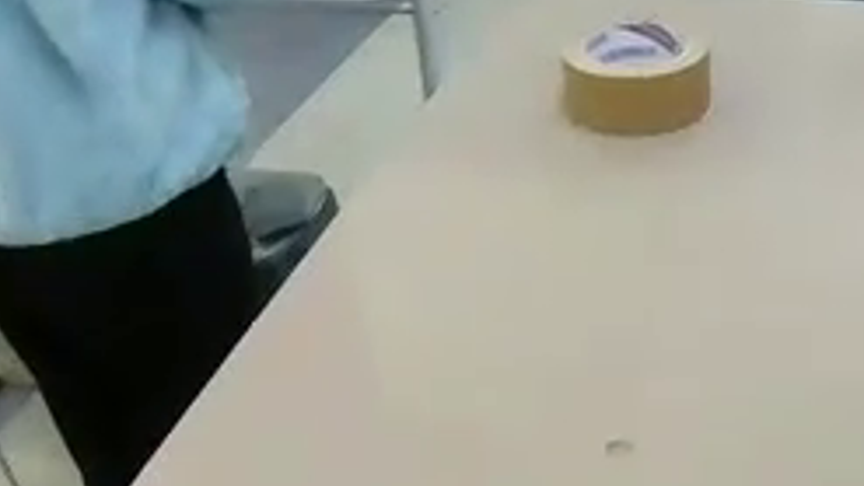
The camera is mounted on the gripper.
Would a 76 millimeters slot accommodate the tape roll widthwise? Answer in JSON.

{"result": false}

